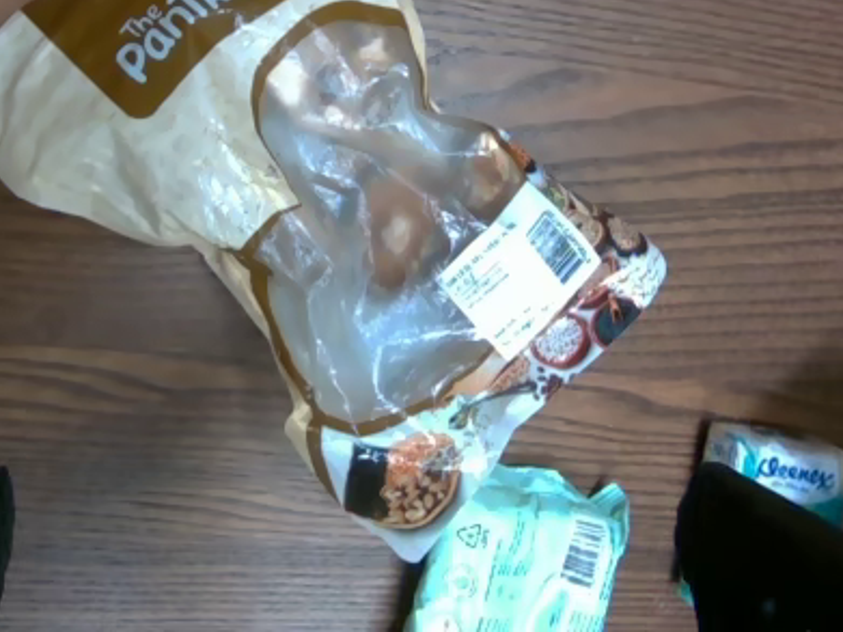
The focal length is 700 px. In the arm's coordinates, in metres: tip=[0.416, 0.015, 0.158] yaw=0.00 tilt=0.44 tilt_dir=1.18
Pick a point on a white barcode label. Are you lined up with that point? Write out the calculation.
White barcode label: at (518, 266)
Spot straight below the gripper: (263, 331)
Gap right in the image ≈ 0.084 m
Gap up in the image ≈ 0.021 m
Image right, in the arm's axes = (cos(yaw), sin(yaw)) = (cos(0.00), sin(0.00)) = (1.000, 0.000)
Image up, in the arm's axes = (-sin(yaw), cos(yaw)) = (0.000, 1.000)
Move = gap right × image right + gap up × image up = 0.084 × (1.000, 0.000) + 0.021 × (0.000, 1.000) = (0.084, 0.021) m
Target = tip + move = (0.416, 0.015) + (0.084, 0.021) = (0.500, 0.036) m
Distance to move = √(0.084² + 0.021²) = 0.087 m
Lined up (within 0.02 m)? 0.087 ≥ 0.02, so no
